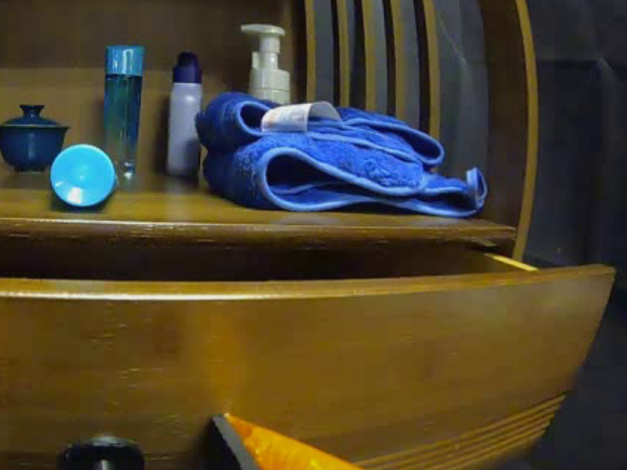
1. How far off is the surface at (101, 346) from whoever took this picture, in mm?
125 millimeters
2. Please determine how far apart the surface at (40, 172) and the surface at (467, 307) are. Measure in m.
0.393 meters
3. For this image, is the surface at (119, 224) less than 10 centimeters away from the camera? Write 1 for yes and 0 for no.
0
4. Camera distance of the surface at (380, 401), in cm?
18.1 centimeters
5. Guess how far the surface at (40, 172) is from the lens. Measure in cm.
40.0 centimeters
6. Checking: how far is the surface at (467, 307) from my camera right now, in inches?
7.5 inches
